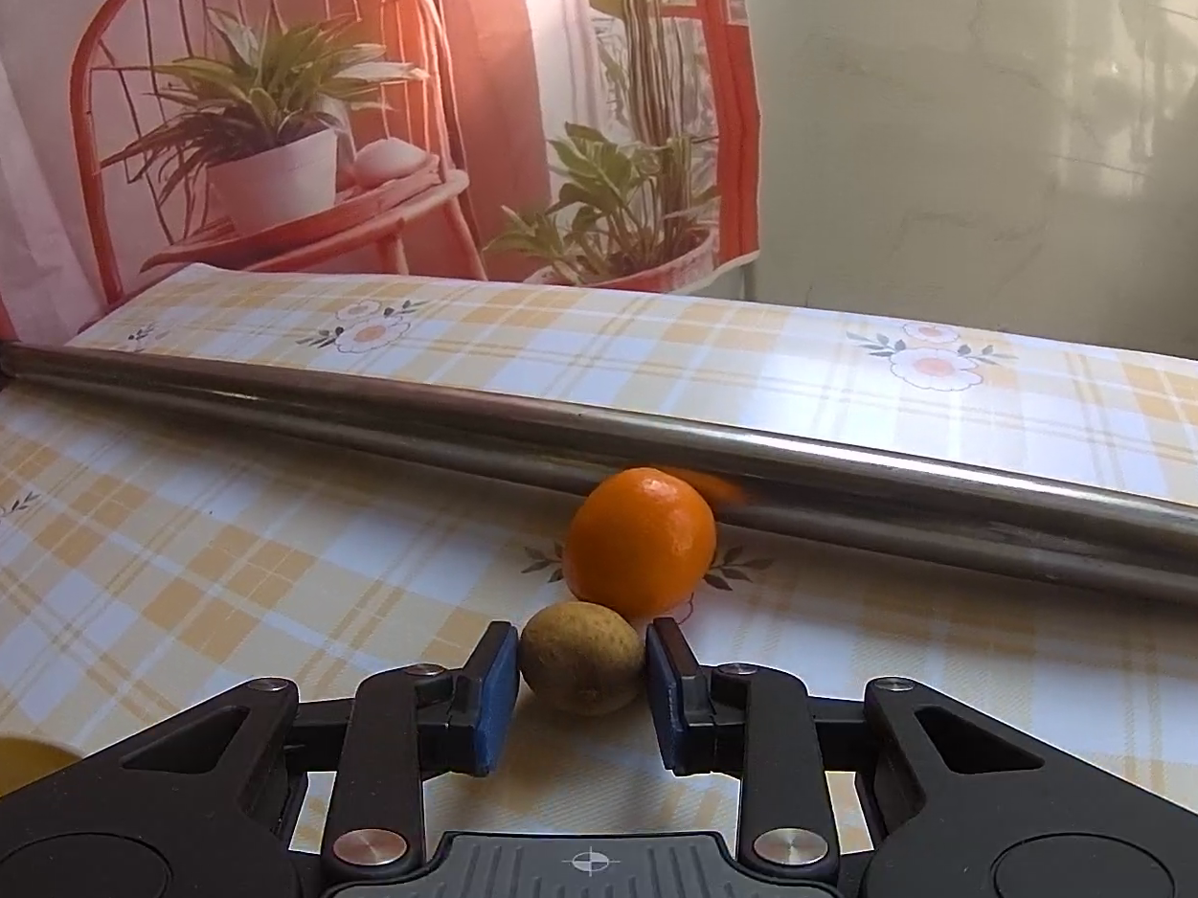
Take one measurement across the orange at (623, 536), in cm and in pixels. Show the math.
True span ≈ 3.5 cm
Edge pixels: (574, 514), (704, 573)
Apparent span = √((704 − 574)² + (573 − 514)²) = 143 px
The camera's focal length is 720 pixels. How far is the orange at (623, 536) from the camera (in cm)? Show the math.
Depth = focal length × true span ÷ apparent span = 720 × 3.5 ÷ 143 = 17.6 cm
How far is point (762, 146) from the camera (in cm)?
110.1
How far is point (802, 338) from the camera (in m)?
0.292
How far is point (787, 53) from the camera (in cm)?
99.3
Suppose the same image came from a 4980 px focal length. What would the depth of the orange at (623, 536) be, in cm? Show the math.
Depth = focal length × true span ÷ apparent span = 4980 × 3.5 ÷ 143 = 121.9 cm
